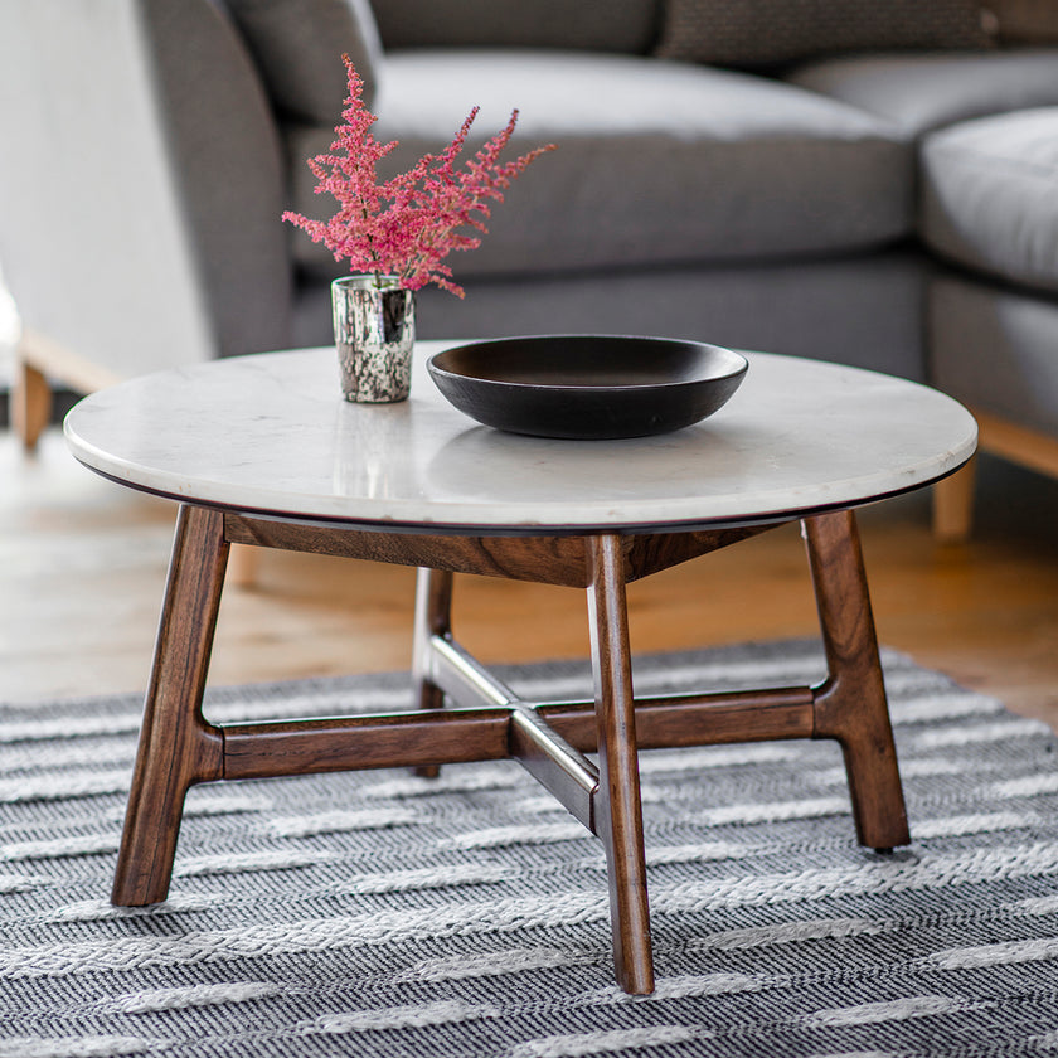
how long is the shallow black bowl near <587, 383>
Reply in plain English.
0.9 ft or so.
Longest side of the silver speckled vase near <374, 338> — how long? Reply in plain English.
I'd say 0.4 ft.
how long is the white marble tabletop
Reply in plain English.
2.5 ft.
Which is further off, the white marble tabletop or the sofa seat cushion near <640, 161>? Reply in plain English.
The sofa seat cushion is the more distant one.
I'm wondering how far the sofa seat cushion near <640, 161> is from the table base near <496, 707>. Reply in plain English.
Close to 4.0 ft.
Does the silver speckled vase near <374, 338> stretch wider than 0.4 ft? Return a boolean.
false
